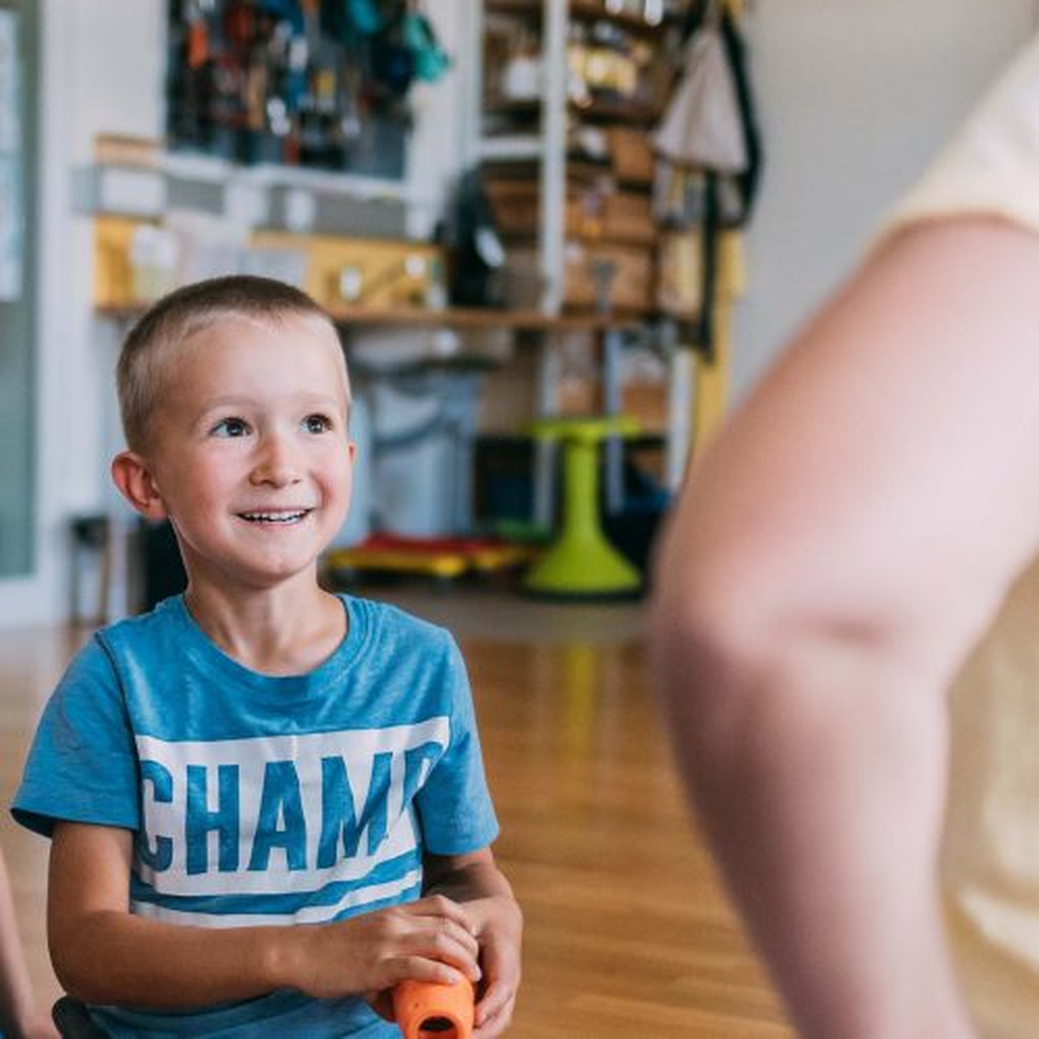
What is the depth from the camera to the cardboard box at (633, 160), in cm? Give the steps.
Edge pixels: (630, 128), (630, 184)
Physical span across the line of sight ≈ 20.1 cm
Span in pixels = 184 − 128 = 56 px
Focal length ≈ 1970 px
Distance from the camera = focal length × physical span ÷ span in pixels = 1970 × 20.1 ÷ 56 = 707.1 cm
